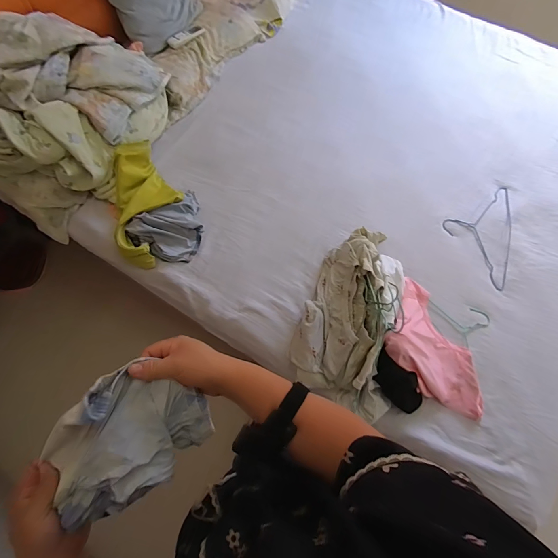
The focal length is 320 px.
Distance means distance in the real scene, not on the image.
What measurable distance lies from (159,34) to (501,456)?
5.687ft

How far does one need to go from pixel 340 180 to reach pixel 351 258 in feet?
1.122

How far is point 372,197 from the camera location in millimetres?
1088

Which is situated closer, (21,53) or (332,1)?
(21,53)

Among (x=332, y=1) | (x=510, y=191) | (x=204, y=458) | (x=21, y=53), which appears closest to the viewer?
(x=204, y=458)

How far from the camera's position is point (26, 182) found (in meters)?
0.982

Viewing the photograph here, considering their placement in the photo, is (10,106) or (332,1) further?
(332,1)

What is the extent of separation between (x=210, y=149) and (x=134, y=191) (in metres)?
0.310

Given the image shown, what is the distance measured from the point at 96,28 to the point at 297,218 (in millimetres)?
961

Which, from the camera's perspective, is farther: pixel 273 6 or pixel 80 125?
pixel 273 6

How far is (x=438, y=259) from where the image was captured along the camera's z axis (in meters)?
1.012

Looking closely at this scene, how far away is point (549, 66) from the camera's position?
1.341 meters

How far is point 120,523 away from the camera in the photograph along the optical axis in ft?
2.038

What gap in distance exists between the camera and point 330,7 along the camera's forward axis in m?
1.487

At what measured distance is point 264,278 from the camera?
99.0cm

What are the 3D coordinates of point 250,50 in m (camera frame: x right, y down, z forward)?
(-0.120, -0.962, 1.349)

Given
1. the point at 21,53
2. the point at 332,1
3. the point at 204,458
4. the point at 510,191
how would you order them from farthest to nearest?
the point at 332,1
the point at 510,191
the point at 21,53
the point at 204,458

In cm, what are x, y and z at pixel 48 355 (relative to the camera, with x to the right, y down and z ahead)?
(-122.5, 40.5, 170.2)

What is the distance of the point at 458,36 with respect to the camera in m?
1.439

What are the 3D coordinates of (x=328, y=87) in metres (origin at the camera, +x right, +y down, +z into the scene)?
(0.200, -0.771, 1.291)

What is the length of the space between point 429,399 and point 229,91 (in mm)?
1276

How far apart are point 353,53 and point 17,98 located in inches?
49.61

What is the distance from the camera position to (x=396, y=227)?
41.48 inches
